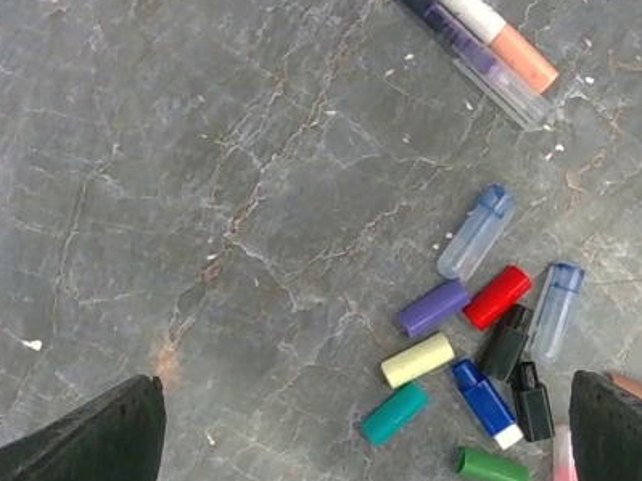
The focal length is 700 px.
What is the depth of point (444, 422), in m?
0.307
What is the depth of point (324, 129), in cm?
29.6
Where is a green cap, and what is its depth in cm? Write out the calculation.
Position in the image: (483, 467)
Edges: (458, 459), (529, 480)
Apparent size = √((529 − 458)² + (480 − 459)²) = 74 px
True size ≈ 3.3 cm
Depth = focal length × true size / apparent size = 700 × 3.3 / 74 = 31.2 cm
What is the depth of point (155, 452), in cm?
14.5
